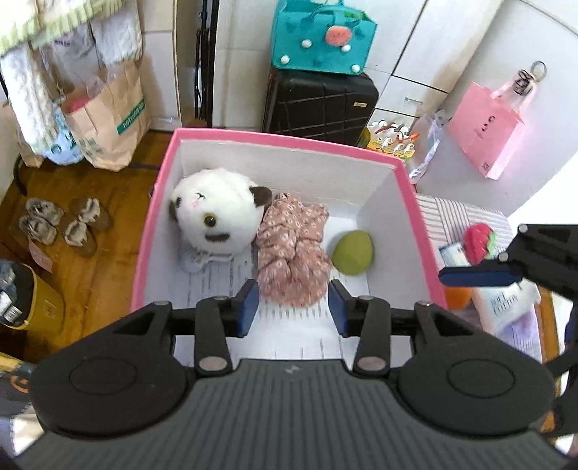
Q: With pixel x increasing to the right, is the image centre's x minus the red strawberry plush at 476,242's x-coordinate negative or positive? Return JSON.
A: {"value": "negative"}
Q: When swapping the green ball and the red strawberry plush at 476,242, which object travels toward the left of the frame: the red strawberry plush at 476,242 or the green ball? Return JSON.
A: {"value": "the red strawberry plush"}
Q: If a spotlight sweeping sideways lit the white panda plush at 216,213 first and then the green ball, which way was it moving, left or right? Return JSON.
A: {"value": "right"}
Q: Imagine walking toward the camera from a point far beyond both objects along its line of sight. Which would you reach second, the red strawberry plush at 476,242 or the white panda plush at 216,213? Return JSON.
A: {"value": "the white panda plush"}
